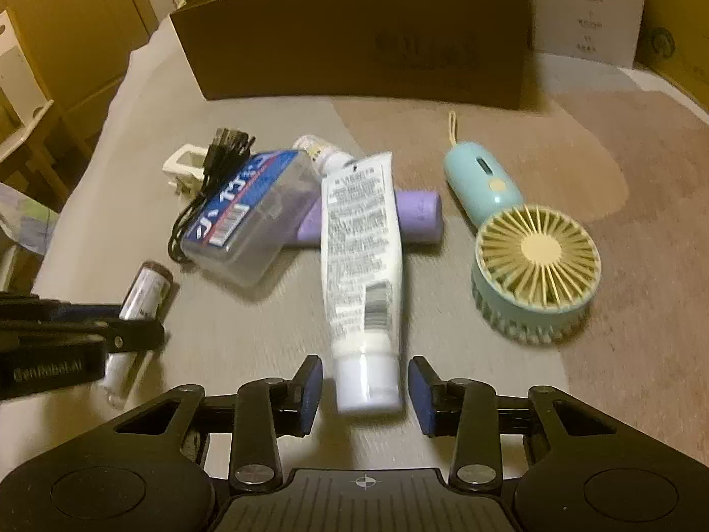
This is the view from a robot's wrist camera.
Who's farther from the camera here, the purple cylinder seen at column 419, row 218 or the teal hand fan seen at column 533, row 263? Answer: The purple cylinder.
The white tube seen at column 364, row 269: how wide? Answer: ~3.4 cm.
